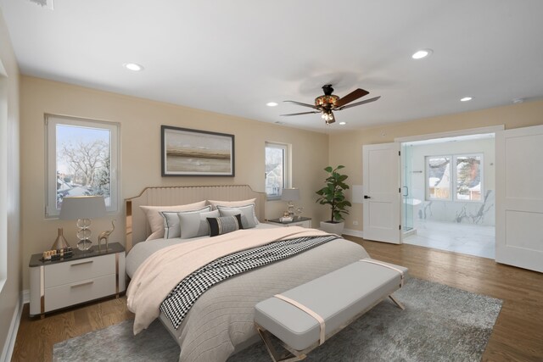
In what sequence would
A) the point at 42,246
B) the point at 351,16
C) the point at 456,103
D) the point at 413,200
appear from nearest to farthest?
1. the point at 351,16
2. the point at 42,246
3. the point at 456,103
4. the point at 413,200

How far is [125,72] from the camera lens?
8.96 feet

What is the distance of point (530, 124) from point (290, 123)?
146 inches

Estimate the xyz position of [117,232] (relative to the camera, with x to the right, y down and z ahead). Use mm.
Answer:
(-1998, 671, 3361)

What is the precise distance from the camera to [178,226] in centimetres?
323

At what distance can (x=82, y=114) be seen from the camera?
3.13 meters

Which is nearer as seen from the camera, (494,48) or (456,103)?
(494,48)

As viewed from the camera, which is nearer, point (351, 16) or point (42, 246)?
point (351, 16)

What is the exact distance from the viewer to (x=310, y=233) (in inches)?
124

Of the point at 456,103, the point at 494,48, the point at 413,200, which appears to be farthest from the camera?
the point at 413,200

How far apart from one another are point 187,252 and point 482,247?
217 inches

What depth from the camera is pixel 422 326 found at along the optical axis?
237cm

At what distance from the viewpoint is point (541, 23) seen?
188cm

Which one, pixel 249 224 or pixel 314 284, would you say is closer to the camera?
pixel 314 284

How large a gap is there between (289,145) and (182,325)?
435 centimetres

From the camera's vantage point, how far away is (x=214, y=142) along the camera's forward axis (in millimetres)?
4324

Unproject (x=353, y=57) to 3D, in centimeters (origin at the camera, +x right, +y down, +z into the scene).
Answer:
(75, -114, 239)

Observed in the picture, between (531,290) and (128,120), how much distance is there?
17.9 feet

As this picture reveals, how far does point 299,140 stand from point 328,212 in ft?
6.34

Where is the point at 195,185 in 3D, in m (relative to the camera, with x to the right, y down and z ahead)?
(-1.21, 0.07, 4.12)

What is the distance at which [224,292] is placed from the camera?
5.86 feet

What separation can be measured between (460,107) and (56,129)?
5.58m

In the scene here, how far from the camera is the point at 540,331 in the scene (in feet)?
7.52
